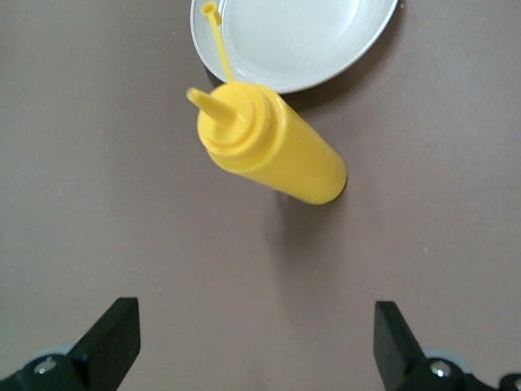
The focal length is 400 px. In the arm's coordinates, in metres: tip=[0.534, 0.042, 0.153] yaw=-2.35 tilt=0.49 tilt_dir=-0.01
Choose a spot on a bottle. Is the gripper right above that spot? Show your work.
Bottle: pixel (273, 148)
Where the gripper would land: (343, 284)
Gap right in the picture ≈ -0.002 m
Gap up in the picture ≈ 0.074 m
Picture right, in the arm's axes = (cos(yaw), sin(yaw)) = (cos(-2.35), sin(-2.35)) = (-0.703, -0.711)
Picture up, in the arm's axes = (-sin(yaw), cos(yaw)) = (0.711, -0.703)
Move = gap right * picture right + gap up * picture up = -0.002 * (-0.703, -0.711) + 0.074 * (0.711, -0.703) = (0.054, -0.051) m
New position = tip + move = (0.534, 0.042) + (0.054, -0.051) = (0.588, -0.009) m
Distance to move = sqrt(0.054^2 + (-0.051)^2) = 0.074 m
Lined up (within 0.02 m)? 0.074 >= 0.02, so no
